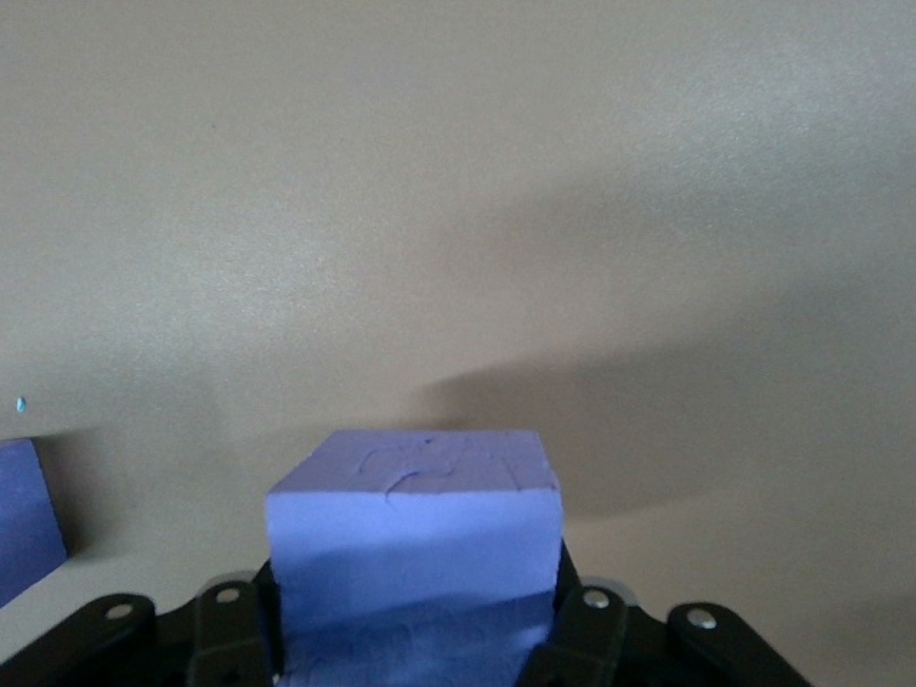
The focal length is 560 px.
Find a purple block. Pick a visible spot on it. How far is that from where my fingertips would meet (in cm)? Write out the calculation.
Where the fingertips would meet: pixel (427, 559), depth ≈ 16.4 cm
Purple block: pixel (415, 540), depth ≈ 11.0 cm
Ahead = object depth - fingertip depth = 11.0 - 16.4 = -5.4 cm
Right of the fingertips ≈ 0.1 cm
Down from the fingertips ≈ -2.4 cm
Total distance = √(ahead² + right² + down²) = √((-5.4)² + 0.1² + (-2.4)²) = 5.9 cm
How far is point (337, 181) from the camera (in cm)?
21.0
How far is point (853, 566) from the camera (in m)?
0.230
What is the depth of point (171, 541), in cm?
23.9
